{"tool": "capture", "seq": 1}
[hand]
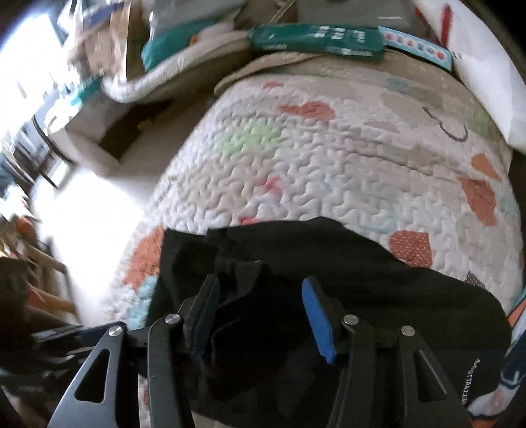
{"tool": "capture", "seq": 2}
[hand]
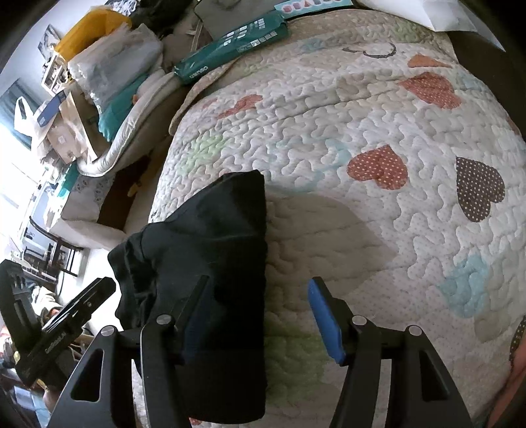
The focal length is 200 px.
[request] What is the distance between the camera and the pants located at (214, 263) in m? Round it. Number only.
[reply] 0.14
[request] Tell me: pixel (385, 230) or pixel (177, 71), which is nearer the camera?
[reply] pixel (385, 230)
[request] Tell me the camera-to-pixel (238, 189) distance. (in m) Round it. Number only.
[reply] 0.18
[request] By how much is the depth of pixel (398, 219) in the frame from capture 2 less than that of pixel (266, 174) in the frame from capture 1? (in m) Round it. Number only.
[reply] 0.10
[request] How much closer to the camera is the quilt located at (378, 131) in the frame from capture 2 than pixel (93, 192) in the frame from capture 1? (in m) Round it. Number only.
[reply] 0.68
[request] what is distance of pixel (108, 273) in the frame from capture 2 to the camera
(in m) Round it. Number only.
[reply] 0.98
